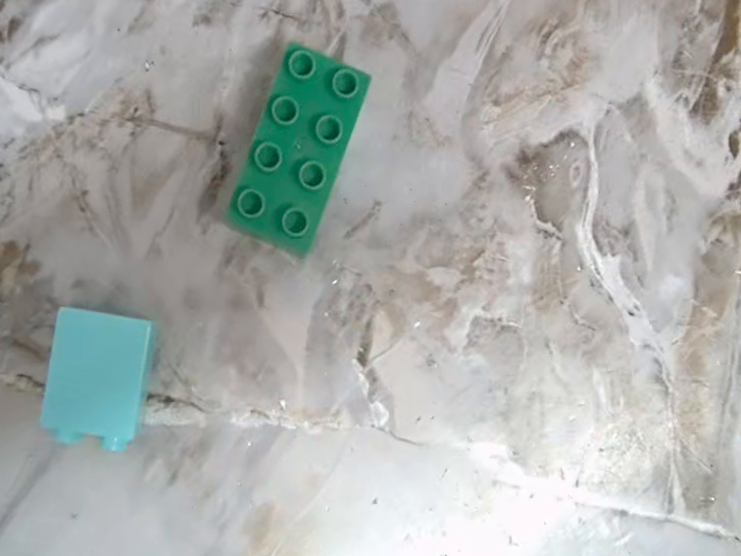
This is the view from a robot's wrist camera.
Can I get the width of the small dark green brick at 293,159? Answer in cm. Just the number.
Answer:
3.1
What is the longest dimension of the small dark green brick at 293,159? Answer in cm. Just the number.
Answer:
6.4
